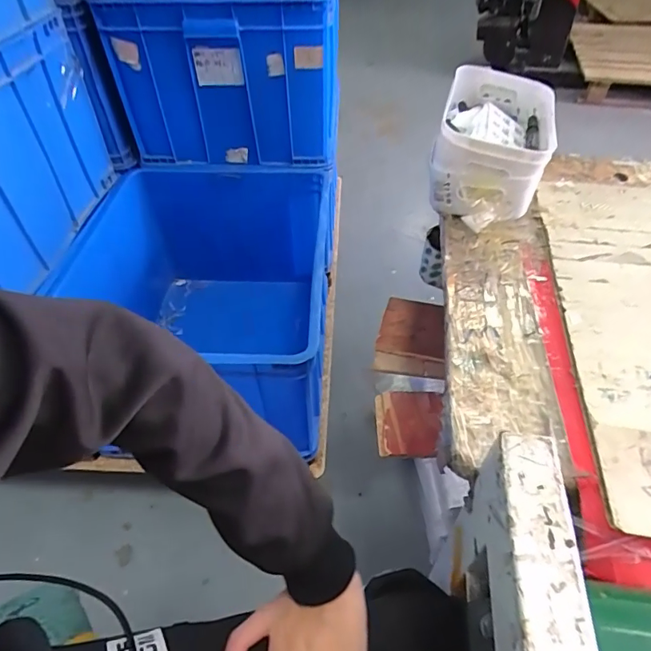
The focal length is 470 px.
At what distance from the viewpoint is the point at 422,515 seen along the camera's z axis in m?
0.976

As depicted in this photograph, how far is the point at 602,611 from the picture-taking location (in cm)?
30.0

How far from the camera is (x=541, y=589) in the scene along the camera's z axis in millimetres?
276

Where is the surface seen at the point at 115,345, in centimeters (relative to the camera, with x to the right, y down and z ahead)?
(-12.0, 1.2, 27.0)

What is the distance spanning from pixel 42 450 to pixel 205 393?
0.317ft

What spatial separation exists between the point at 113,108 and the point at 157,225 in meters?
0.297

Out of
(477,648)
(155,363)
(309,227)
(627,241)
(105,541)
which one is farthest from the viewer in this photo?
(309,227)

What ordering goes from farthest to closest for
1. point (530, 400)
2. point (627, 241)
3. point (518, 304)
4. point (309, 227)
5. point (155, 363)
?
point (309, 227)
point (627, 241)
point (518, 304)
point (530, 400)
point (155, 363)

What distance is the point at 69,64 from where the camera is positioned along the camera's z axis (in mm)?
924

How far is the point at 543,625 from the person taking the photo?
26.3cm

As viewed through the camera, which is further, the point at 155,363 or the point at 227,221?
the point at 227,221

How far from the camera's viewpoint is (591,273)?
55.6 centimetres

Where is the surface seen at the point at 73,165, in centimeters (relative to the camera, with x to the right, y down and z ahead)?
(-53.0, -33.7, 98.6)

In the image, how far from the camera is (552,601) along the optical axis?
0.271 m

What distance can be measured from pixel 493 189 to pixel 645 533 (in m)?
0.413

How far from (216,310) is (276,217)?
353 mm

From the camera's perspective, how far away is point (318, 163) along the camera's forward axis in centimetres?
111.2

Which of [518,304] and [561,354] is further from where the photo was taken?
[518,304]

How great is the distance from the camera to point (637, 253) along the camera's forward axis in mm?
577

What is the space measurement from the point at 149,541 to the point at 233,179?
2.783 feet

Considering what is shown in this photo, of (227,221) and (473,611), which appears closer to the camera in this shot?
(473,611)

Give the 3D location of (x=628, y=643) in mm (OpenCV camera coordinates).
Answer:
(182, 191, 282)

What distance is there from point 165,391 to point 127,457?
0.827 m
